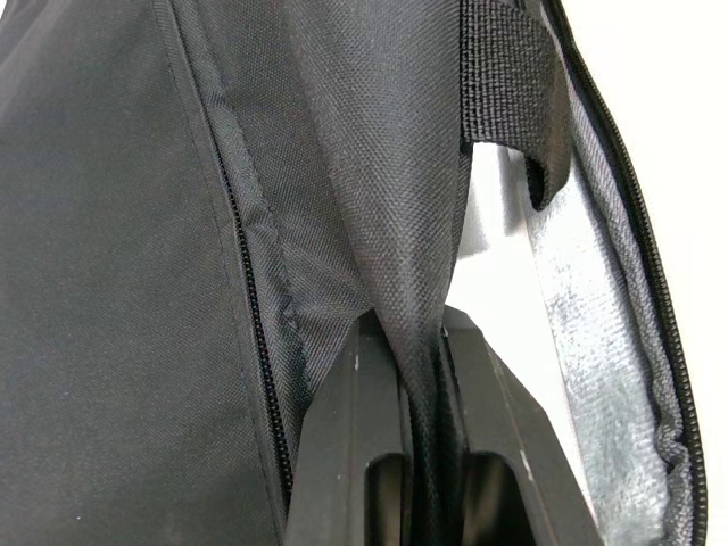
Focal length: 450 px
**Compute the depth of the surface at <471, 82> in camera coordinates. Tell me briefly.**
The depth of the surface at <471, 82> is 0.086m.

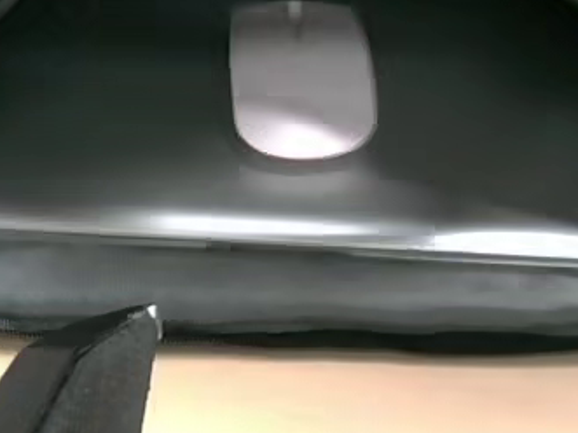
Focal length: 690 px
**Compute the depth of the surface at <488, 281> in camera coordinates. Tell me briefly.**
The depth of the surface at <488, 281> is 0.204m.

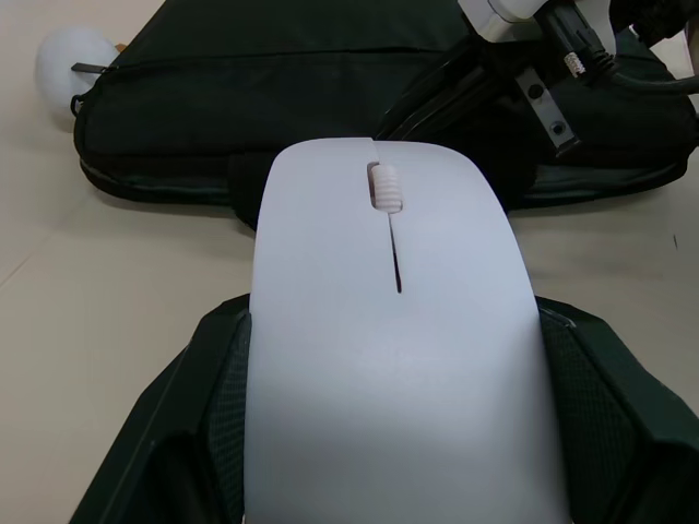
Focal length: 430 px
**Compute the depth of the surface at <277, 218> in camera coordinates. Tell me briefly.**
The depth of the surface at <277, 218> is 0.089m.

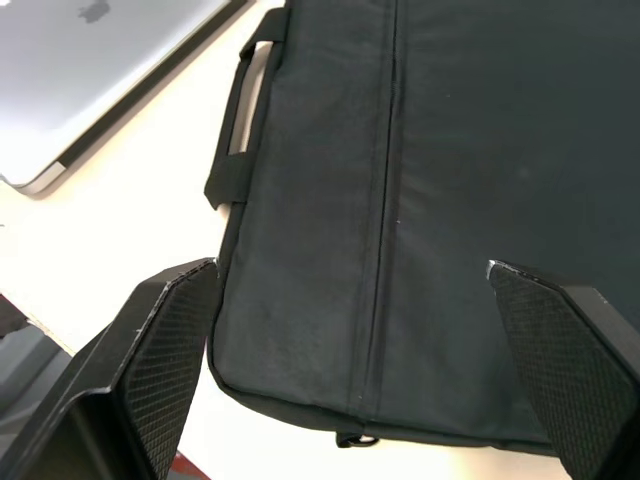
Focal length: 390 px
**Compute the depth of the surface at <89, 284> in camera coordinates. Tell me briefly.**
The depth of the surface at <89, 284> is 0.224m.

